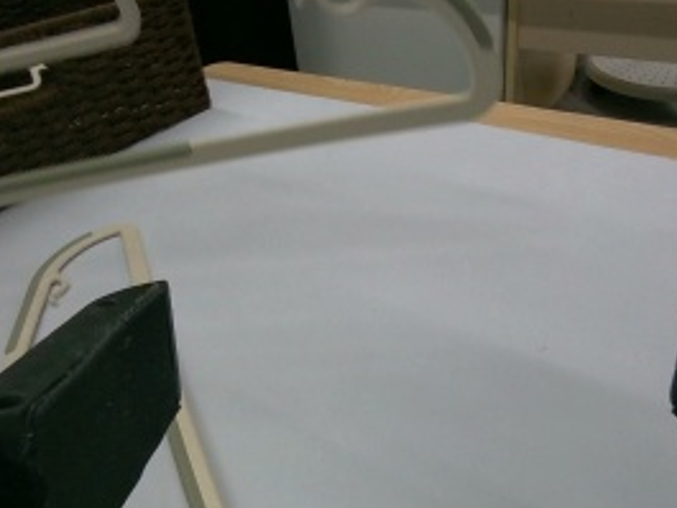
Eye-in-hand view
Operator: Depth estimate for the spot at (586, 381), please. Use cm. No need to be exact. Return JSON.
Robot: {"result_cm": 25}
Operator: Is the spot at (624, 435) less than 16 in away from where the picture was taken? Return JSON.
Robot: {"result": true}
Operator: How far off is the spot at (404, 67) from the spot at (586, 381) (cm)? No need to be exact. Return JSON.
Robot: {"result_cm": 153}
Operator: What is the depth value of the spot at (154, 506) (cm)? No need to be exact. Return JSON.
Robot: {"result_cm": 23}
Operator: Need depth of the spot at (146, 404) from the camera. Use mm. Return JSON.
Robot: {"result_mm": 84}
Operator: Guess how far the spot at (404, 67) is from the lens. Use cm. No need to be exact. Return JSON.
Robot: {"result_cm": 165}
